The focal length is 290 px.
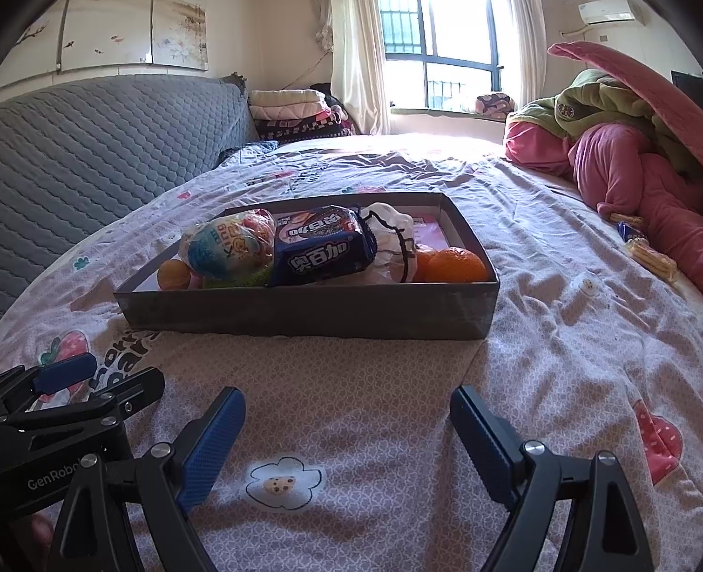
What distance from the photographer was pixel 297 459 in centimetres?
10.7

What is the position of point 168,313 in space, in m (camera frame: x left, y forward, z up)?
(0.139, 0.185, -0.018)

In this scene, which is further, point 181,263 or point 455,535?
point 181,263

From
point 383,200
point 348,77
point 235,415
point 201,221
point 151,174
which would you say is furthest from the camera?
point 348,77

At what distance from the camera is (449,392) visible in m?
0.13

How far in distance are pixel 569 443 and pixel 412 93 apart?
143.81 inches

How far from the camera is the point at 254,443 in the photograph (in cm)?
11.5

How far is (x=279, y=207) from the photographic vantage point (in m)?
0.37

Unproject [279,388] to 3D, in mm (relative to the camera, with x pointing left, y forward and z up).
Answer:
(38, 139, -53)

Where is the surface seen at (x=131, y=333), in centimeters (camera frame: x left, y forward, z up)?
(19.8, 19.8, -3.7)

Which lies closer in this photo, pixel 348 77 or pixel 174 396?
pixel 174 396

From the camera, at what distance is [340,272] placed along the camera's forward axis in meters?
0.17

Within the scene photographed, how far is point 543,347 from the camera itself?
0.14 metres

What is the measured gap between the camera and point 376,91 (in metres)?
2.17

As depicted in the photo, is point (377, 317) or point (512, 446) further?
point (377, 317)

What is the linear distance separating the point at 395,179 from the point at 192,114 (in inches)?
43.96

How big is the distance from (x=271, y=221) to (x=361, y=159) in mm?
569

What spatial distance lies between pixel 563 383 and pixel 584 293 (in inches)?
4.65

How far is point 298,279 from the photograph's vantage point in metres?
0.17

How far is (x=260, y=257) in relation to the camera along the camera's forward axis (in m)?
0.19

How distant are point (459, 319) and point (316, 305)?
8.2cm

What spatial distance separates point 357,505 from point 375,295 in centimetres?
10.4

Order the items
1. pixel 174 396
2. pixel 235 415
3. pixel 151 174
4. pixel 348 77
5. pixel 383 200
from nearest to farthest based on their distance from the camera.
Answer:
pixel 235 415 → pixel 174 396 → pixel 383 200 → pixel 151 174 → pixel 348 77
